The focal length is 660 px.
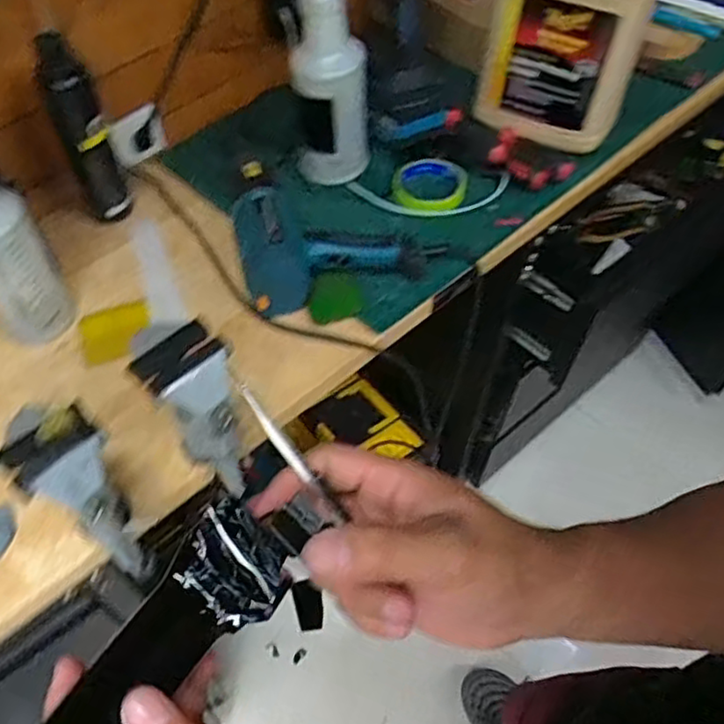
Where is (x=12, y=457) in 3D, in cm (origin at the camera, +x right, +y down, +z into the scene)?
(-27.0, 7.4, 48.3)

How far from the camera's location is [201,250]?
821 millimetres

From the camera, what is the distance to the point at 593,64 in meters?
0.832

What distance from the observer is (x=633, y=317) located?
1.525m

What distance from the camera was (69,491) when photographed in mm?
486

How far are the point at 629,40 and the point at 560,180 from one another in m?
0.154

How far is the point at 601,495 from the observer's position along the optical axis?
1649 mm

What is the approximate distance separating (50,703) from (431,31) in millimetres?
1031

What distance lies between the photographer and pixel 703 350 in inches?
62.97

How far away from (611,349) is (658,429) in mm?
257

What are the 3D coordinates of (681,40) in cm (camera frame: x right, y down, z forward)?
(43.7, -43.8, 102.6)

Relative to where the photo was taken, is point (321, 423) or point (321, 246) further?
point (321, 423)

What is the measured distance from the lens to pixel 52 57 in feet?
2.331

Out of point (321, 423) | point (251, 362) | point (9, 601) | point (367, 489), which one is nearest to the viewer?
point (367, 489)

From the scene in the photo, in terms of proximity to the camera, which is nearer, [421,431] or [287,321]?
[287,321]

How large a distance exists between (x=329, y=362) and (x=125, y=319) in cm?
23.9

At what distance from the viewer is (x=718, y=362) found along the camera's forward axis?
5.303 ft

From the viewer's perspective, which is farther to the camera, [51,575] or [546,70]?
[546,70]

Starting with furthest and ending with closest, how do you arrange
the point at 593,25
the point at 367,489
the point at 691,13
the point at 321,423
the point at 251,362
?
the point at 321,423
the point at 691,13
the point at 593,25
the point at 251,362
the point at 367,489

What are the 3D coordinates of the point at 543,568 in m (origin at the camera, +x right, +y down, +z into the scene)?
(0.078, 0.090, 0.288)

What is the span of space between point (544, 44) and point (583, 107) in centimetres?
9.2

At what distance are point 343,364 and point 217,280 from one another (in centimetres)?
19.0

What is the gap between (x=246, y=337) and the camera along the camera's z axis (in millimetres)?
731
